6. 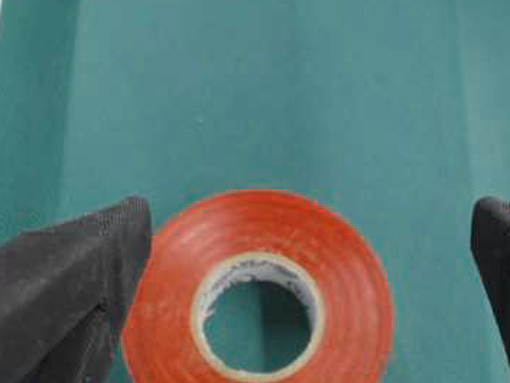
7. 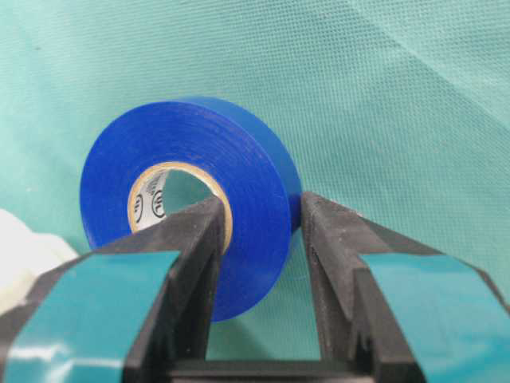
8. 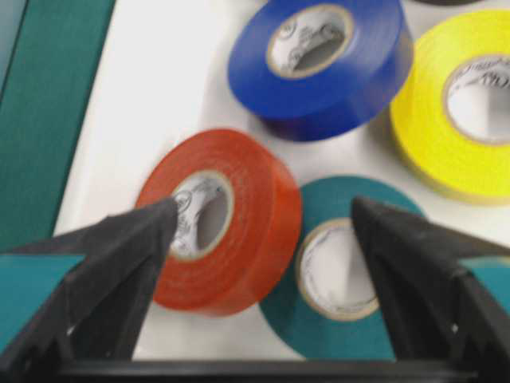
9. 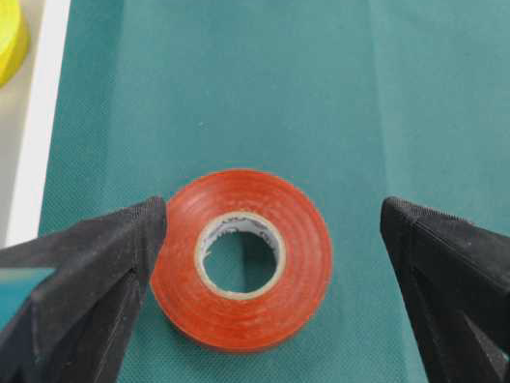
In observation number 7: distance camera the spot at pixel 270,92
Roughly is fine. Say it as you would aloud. eighteen centimetres
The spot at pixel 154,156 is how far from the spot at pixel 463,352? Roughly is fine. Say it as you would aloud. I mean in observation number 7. ten centimetres
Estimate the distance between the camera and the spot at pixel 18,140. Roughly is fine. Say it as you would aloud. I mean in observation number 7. twenty-four centimetres
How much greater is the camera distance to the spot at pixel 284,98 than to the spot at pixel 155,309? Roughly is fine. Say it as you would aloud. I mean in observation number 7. ten centimetres
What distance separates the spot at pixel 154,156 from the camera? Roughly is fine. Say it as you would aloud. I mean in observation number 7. fifteen centimetres
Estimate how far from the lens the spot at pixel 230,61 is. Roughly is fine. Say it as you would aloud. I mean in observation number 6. thirty centimetres
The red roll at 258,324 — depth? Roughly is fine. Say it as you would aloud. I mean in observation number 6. twenty-six centimetres
